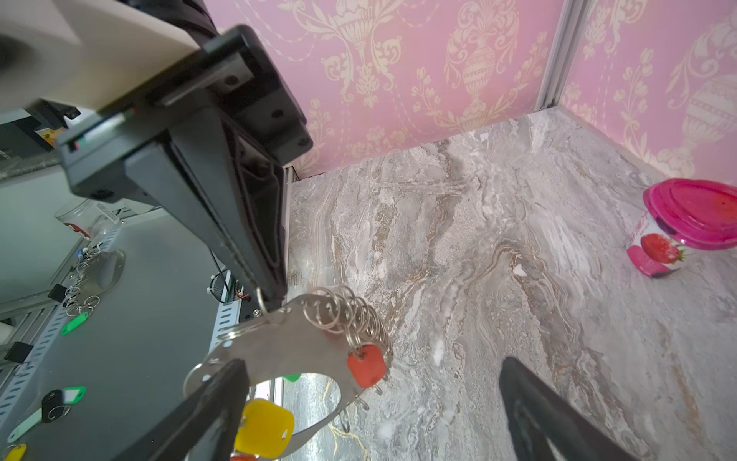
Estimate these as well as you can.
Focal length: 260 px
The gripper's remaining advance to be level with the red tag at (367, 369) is 0.05 m.
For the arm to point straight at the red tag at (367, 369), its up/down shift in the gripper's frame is 0.06 m down.
